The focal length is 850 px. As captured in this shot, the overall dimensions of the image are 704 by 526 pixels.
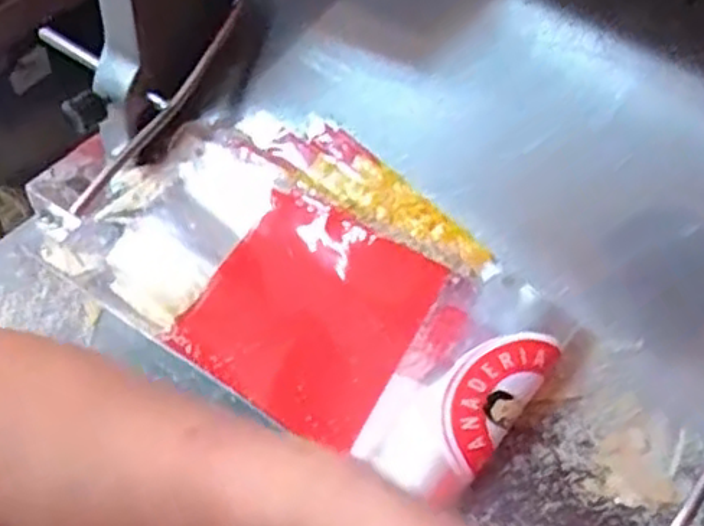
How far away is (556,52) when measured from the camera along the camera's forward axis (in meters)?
0.554

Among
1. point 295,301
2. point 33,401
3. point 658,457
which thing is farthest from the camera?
point 295,301

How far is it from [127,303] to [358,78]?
222 mm

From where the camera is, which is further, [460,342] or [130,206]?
[130,206]

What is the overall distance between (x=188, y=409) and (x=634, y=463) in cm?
31.4

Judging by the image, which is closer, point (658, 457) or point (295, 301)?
point (658, 457)

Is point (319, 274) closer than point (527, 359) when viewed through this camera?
No

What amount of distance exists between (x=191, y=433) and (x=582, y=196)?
34.3 centimetres

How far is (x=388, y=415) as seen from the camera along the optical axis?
497mm

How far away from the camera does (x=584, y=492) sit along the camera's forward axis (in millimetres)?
491

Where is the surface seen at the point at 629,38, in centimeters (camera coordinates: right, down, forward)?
(17.1, -13.9, 53.5)

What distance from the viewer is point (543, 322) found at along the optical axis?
0.525 metres

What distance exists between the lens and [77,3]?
93.3cm

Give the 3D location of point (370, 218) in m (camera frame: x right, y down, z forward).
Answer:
(0.012, -0.030, 0.573)

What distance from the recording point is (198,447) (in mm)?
276

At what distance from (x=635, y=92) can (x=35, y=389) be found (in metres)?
0.402

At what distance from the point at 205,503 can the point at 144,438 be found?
1.21 inches

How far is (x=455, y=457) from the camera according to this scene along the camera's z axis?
473 mm

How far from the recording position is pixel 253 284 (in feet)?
1.823

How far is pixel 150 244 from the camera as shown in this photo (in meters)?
0.576

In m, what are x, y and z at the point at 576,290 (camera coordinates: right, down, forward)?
(0.140, 0.017, 0.533)

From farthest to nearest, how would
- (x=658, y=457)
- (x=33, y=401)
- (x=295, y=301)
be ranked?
1. (x=295, y=301)
2. (x=658, y=457)
3. (x=33, y=401)

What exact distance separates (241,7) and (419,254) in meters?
0.215
